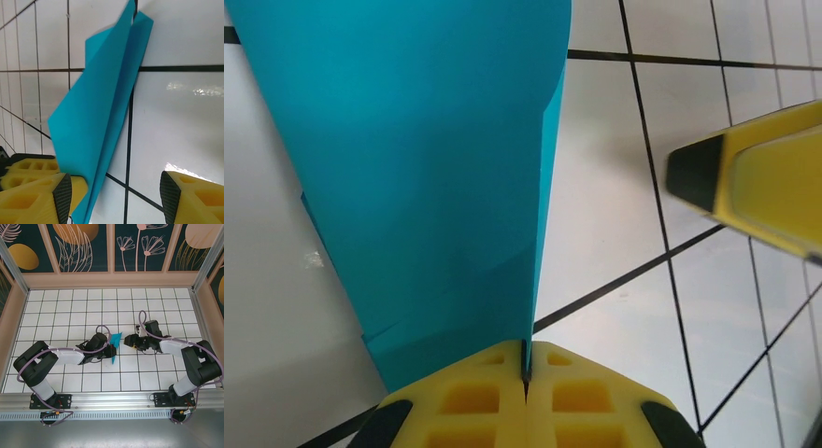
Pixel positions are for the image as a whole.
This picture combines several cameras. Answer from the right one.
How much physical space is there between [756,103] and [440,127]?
26.6 centimetres

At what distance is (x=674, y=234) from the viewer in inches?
7.66

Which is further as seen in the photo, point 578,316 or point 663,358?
point 663,358

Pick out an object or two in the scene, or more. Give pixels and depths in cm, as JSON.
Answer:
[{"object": "paper plane", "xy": [430, 168], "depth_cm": 10.4}]

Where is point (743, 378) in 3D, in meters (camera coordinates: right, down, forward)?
(0.144, 0.098, 0.236)

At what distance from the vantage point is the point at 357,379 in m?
0.098

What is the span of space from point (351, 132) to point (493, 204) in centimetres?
4.3

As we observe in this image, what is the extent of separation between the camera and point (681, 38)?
0.209 m

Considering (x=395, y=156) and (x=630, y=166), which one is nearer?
(x=395, y=156)

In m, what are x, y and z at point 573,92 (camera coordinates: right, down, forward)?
(0.022, -0.056, 0.153)

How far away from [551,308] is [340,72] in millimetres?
103

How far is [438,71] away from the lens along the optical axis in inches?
4.18

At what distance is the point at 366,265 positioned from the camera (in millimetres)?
98

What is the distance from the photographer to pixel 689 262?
0.203 metres

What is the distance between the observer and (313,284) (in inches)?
3.65

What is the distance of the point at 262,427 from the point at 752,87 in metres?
0.329

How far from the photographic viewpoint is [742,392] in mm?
234

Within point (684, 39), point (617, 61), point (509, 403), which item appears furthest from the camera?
point (684, 39)
